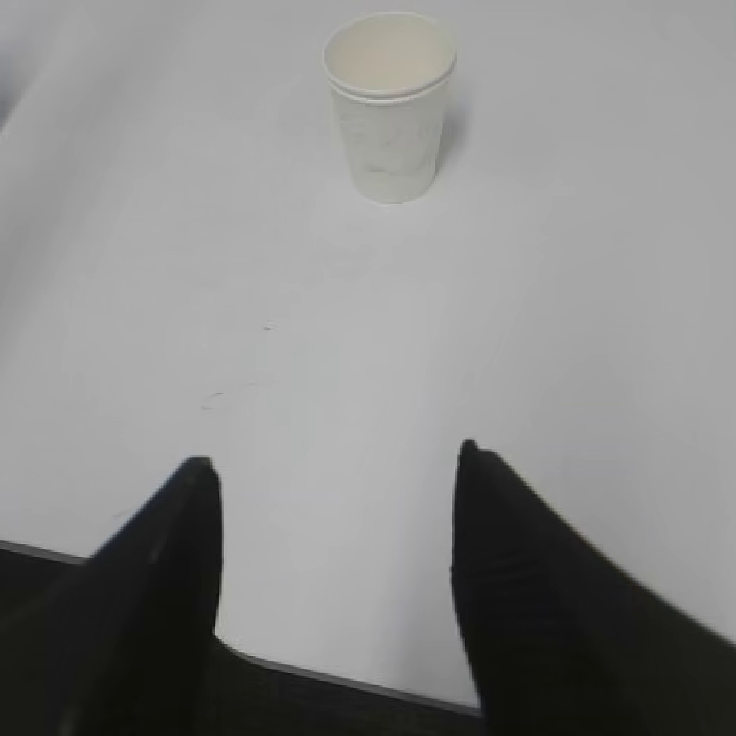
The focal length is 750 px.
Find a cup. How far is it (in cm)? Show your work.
Location: (390, 62)
Endpoints: (338, 120), (446, 94)
Size in the image = √((446 - 338)² + (120 - 94)²) = 111 px
Physical size ≈ 6.1 cm
Distance = focal length × physical size / size in the image = 750 × 6.1 / 111 = 41.2 cm
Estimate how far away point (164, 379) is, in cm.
39.8
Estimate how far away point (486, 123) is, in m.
0.49
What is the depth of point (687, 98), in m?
0.49
